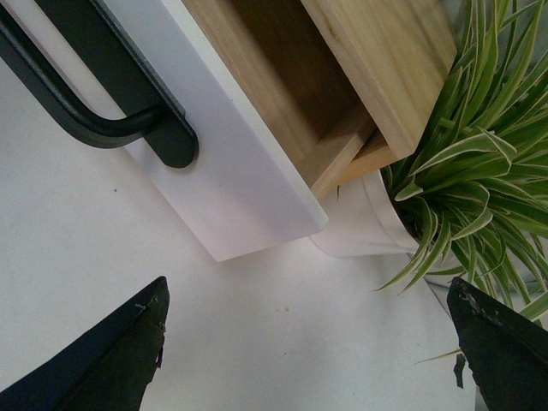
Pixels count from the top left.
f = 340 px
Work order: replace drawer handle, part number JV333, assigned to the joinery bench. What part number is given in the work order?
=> The part number is JV333.
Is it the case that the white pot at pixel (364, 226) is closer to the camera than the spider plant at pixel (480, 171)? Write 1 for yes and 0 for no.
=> 0
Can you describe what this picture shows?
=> A tilted wooden box with a white front and a black handle sits on a white surface beside a leafy plant in a white pot, with two dark gripper fingers at the bottom of the view.
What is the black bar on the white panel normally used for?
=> Pulling something open
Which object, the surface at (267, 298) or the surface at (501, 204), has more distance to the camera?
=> the surface at (267, 298)
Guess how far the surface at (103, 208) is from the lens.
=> 27.9 centimeters
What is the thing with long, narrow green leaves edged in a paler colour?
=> It is a spider plant.
